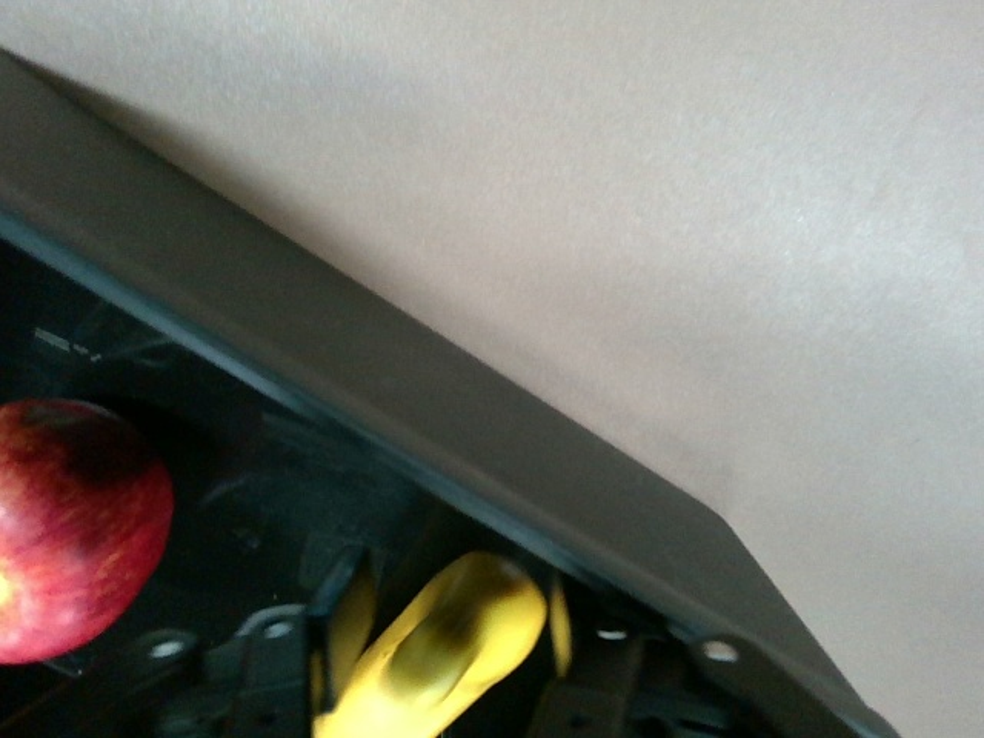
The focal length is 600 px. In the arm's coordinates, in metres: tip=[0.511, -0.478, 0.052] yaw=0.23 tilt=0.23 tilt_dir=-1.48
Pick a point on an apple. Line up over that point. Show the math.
Apple: at (86, 498)
Going straight down, the gripper lands at: (463, 571)
Gap right in the image ~ -0.103 m
Gap up in the image ~ 0.029 m
Image right, in the arm's axes = (cos(yaw), sin(yaw)) = (cos(0.23), sin(0.23)) = (0.974, 0.228)
Image up, in the arm's axes = (-sin(yaw), cos(yaw)) = (-0.228, 0.974)
Move = gap right * image right + gap up * image up = -0.103 * (0.974, 0.228) + 0.029 * (-0.228, 0.974) = (-0.107, 0.005) m
Goal = tip + move = (0.511, -0.478) + (-0.107, 0.005) = (0.404, -0.473) m
Distance to move = sqrt((-0.107)**2 + 0.005**2) = 0.107 m
Lined up before the move (within 0.02 m)? 0.107 >= 0.02, so no
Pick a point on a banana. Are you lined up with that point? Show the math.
Banana: at (469, 629)
Going straight down, the gripper lands at: (463, 571)
Gap right in the image ~ 0.002 m
Gap up in the image ~ -0.010 m
Image right, in the arm's axes = (cos(yaw), sin(yaw)) = (cos(0.23), sin(0.23)) = (0.974, 0.228)
Image up, in the arm's axes = (-sin(yaw), cos(yaw)) = (-0.228, 0.974)
Move = gap right * image right + gap up * image up = 0.002 * (0.974, 0.228) + (-0.010) * (-0.228, 0.974) = (0.004, -0.009) m
Goal = tip + move = (0.511, -0.478) + (0.004, -0.009) = (0.515, -0.487) m
Distance to move = sqrt(0.004**2 + (-0.009)**2) = 0.010 m
Lined up (within 0.02 m)? 0.010 < 0.02, so yes
